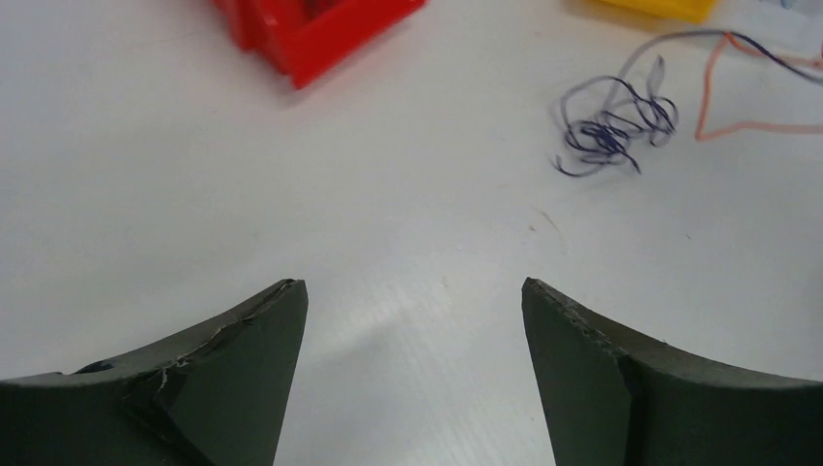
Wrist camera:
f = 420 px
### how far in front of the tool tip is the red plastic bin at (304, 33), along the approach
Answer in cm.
15.9 cm

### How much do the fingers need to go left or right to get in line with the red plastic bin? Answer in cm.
left by 6.4 cm

